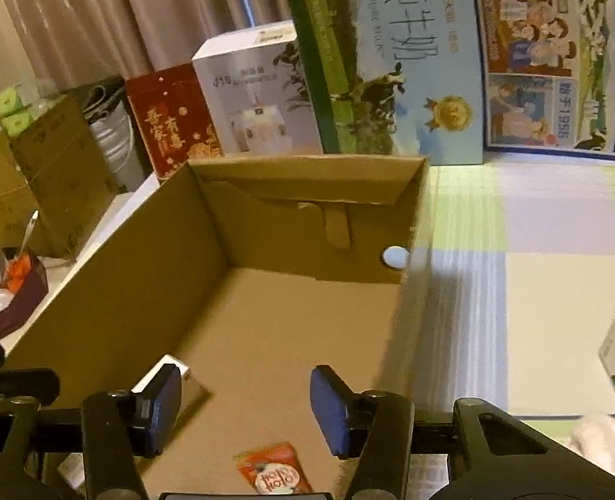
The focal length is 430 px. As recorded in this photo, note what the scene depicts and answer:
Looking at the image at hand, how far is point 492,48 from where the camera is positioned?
0.446 m

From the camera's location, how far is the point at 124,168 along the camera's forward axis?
1488 mm

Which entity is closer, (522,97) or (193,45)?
(522,97)

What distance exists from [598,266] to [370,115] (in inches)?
11.98

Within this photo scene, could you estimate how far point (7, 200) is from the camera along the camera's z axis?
0.969 m

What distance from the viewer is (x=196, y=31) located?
4.494 feet

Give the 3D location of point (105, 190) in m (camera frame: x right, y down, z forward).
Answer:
(-0.661, -0.202, 1.325)

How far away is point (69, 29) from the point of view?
1408 millimetres

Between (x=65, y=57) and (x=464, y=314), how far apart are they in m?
1.837

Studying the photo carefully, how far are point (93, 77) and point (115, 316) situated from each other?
5.289 feet

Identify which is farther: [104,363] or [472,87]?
[472,87]

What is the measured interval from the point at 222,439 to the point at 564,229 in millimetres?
381

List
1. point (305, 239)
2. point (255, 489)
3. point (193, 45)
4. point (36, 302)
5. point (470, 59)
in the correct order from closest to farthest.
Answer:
point (255, 489) < point (305, 239) < point (470, 59) < point (36, 302) < point (193, 45)

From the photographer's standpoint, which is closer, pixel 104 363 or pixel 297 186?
pixel 104 363

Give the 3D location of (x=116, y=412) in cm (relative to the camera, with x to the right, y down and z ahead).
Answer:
(-3.9, 3.4, 8.0)

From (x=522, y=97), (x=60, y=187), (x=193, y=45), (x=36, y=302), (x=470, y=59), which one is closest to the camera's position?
(x=470, y=59)

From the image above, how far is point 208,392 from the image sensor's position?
33.3 centimetres

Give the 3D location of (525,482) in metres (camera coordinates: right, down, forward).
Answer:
(0.037, 0.037, 0.058)

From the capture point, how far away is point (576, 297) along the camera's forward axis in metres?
0.334

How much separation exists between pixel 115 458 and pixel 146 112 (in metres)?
0.560

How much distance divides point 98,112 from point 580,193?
4.501 ft

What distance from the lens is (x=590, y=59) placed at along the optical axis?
0.406m

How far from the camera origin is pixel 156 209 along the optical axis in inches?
13.53
